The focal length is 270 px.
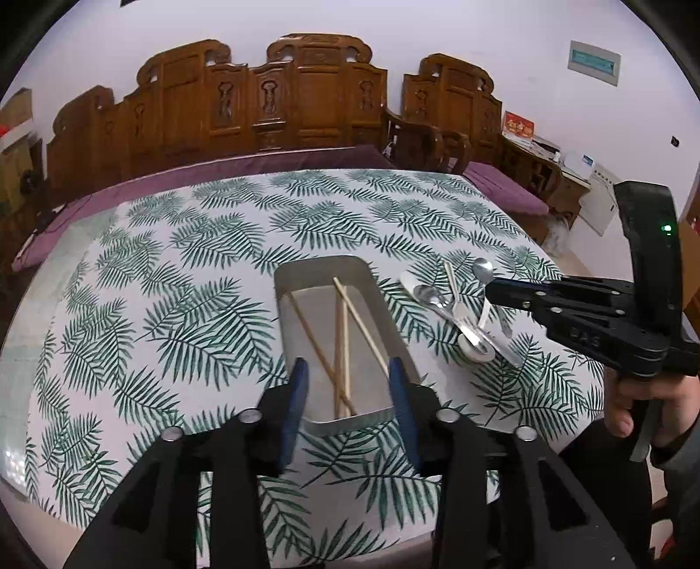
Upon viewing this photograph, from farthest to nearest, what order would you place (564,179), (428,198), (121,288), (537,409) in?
(564,179) > (428,198) > (121,288) > (537,409)

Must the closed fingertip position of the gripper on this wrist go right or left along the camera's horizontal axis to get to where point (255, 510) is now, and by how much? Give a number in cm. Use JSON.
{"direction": "left", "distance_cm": 2.4}

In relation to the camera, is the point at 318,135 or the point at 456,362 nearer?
the point at 456,362

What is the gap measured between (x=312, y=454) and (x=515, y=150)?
1775 mm

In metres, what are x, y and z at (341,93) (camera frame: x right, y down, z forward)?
(-0.042, -1.026, 1.064)

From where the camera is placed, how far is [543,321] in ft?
0.45

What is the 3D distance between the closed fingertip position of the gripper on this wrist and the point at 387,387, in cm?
17.9

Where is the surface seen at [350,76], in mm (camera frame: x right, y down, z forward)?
(4, -1116, 1017)

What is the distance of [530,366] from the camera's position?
0.32 meters

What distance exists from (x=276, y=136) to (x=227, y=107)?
31.1 cm

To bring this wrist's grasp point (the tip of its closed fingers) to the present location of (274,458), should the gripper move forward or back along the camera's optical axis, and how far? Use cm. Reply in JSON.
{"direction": "back", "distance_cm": 5.8}

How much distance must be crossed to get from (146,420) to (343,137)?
1.38 metres

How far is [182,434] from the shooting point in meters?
0.07

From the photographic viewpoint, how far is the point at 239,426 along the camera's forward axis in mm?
81

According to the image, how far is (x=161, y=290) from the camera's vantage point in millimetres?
353

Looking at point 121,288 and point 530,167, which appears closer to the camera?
point 121,288

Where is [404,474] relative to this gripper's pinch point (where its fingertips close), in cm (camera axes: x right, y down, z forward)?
(5.4, 14.1, 9.3)

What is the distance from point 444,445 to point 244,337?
0.966ft

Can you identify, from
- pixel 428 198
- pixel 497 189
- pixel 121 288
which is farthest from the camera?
pixel 497 189

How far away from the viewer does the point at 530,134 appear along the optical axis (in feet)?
4.27

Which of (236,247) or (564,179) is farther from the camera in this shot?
(564,179)

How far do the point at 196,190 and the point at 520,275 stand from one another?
79.9 cm

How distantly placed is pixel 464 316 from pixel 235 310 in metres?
0.32

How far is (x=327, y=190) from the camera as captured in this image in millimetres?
610

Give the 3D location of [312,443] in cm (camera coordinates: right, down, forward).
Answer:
(-3.7, 14.7, 24.1)

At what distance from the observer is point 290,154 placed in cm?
109.8

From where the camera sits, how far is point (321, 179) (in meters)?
0.66
